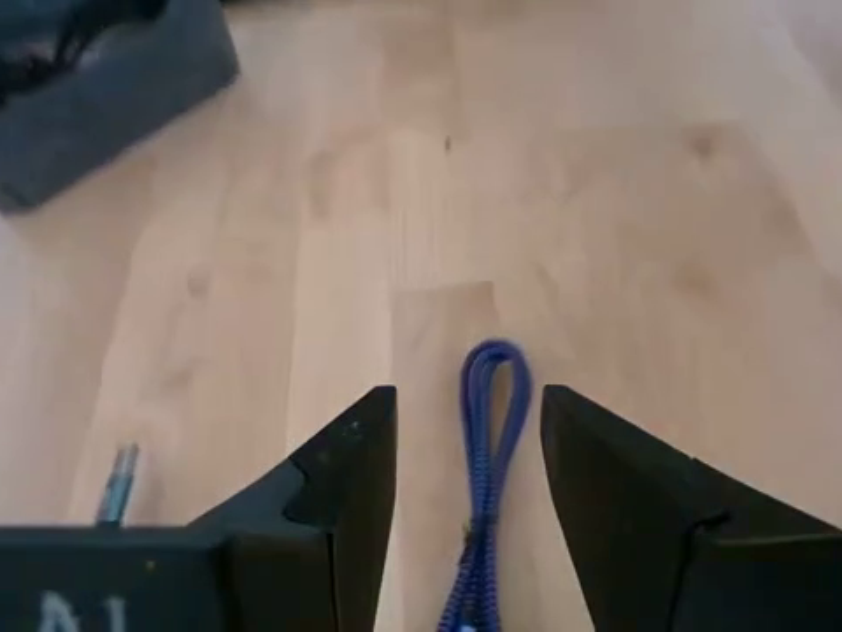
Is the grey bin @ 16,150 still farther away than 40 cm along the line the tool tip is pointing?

nope

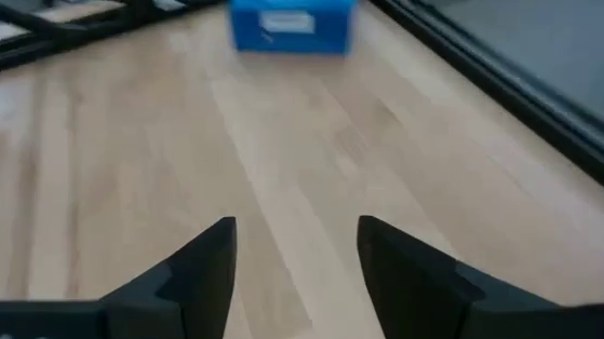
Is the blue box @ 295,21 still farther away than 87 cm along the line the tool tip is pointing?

nope

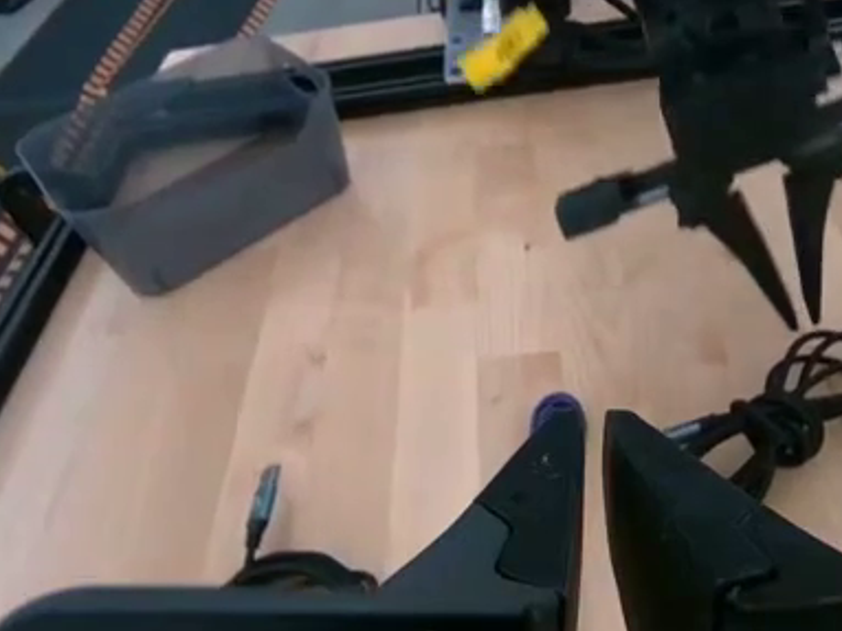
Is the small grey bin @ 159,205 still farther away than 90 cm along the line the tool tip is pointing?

nope

